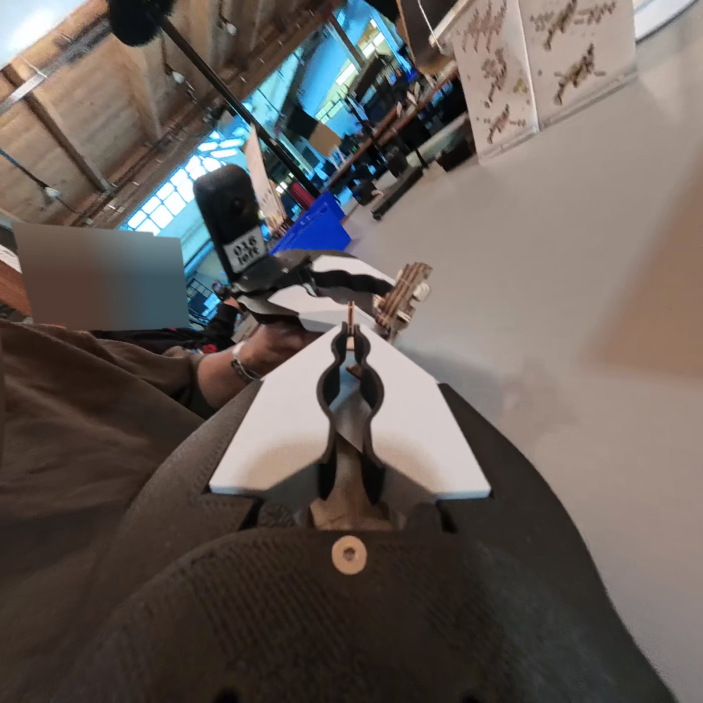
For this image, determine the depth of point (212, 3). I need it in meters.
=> around 3.886m
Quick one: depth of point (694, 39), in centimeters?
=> around 24.9cm
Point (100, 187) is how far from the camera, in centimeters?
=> around 472.7cm
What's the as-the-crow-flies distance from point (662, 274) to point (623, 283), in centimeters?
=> around 1.5cm
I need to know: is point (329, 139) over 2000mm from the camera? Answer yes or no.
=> yes
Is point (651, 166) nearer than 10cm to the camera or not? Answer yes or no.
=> no
